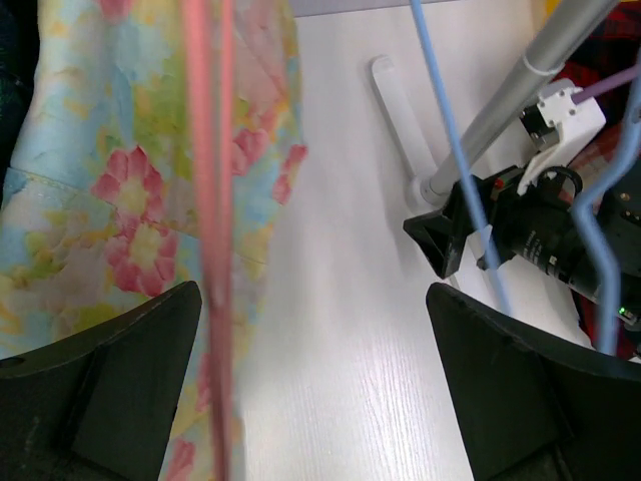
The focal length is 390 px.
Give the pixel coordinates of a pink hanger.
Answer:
[212, 252]

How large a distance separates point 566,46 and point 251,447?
0.436 metres

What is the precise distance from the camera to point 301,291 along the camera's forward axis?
0.445 m

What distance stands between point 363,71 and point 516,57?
20.6 cm

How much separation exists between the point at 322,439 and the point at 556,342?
1.220 feet

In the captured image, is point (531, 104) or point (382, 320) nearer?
point (531, 104)

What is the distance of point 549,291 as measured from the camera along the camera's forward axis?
0.446 meters

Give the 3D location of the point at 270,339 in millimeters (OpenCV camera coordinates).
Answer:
(-57, 105, 433)

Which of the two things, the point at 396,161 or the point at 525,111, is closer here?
the point at 525,111

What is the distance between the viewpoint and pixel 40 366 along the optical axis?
73 mm

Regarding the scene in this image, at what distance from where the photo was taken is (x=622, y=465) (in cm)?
6.1

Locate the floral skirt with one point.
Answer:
(101, 170)

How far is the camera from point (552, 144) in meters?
0.274

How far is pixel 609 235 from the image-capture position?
23.4 cm

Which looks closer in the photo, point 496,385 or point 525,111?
point 496,385

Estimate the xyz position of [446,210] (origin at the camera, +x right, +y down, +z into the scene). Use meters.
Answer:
(0.103, -0.027, 0.322)

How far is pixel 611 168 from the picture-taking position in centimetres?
22.2

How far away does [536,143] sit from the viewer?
0.280 metres

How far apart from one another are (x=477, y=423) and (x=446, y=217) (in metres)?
0.235
